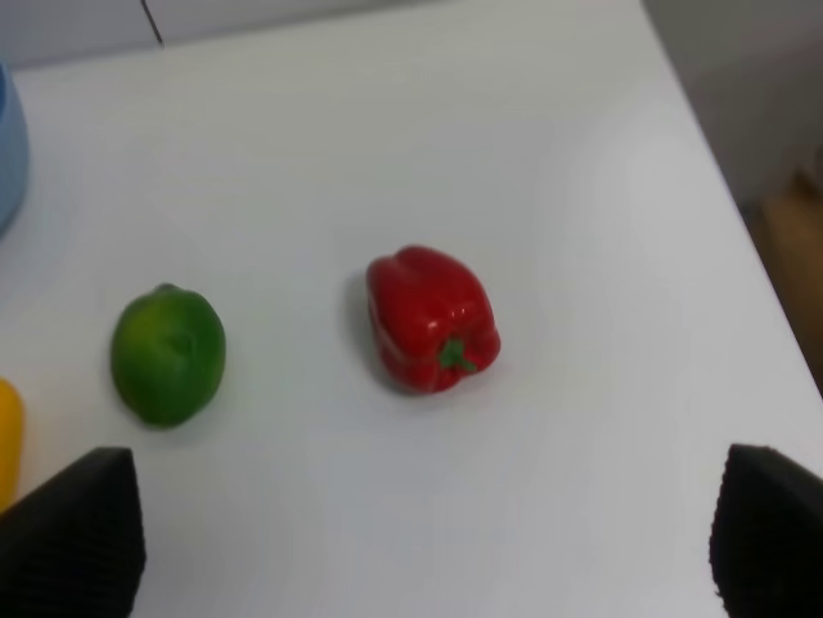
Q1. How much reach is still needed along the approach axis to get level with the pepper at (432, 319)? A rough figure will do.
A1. 30 cm

